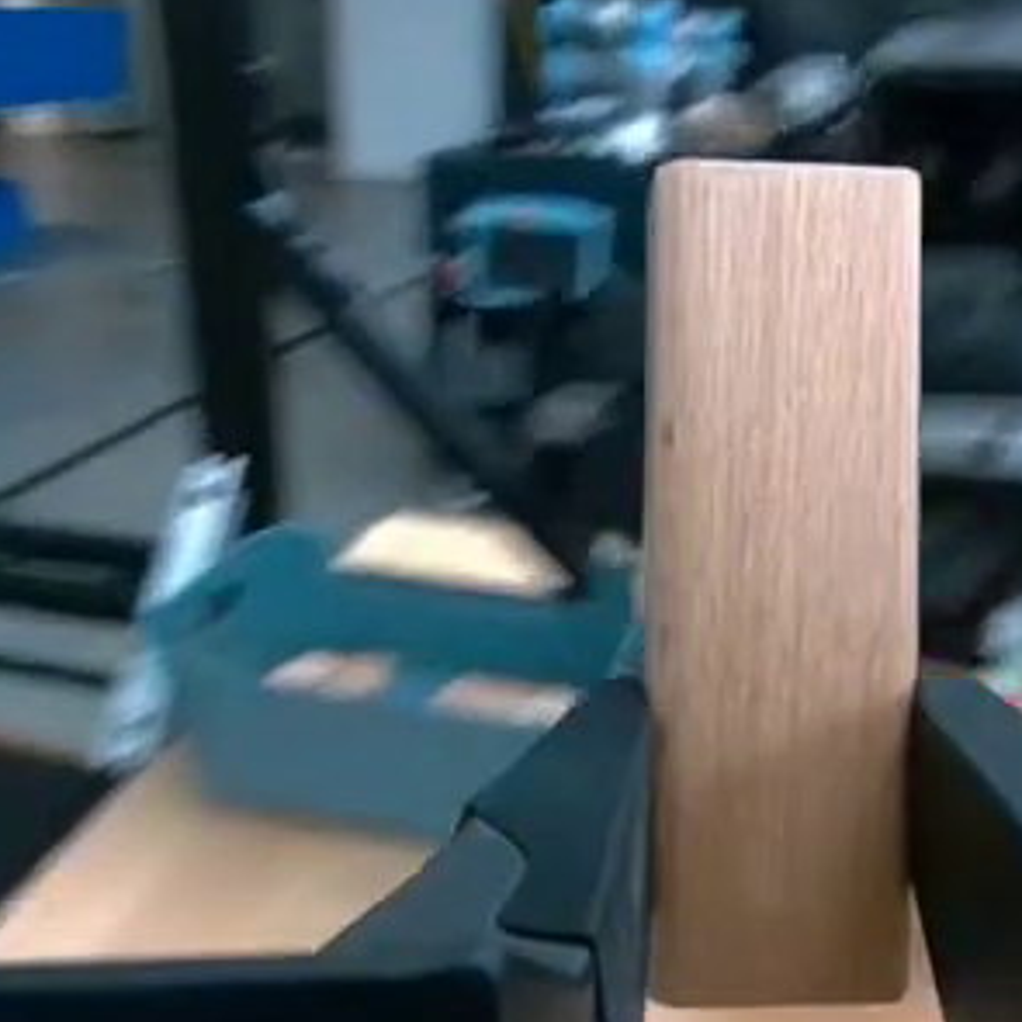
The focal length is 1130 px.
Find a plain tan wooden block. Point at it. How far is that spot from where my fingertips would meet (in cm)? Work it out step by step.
Where the fingertips would meet: at (759, 723), depth ≈ 10.9 cm
Plain tan wooden block: at (788, 244), depth ≈ 9.8 cm
Forward = object depth - fingertip depth = 9.8 - 10.9 = -1.1 cm
Right of the fingertips ≈ 0.1 cm
Down from the fingertips ≈ -4.4 cm
Total distance = √(forward² + right² + down²) = √((-1.1)² + 0.1² + (-4.4)²) = 4.5 cm
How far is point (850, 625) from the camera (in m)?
0.10
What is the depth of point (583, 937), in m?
0.06
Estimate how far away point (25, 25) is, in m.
3.44
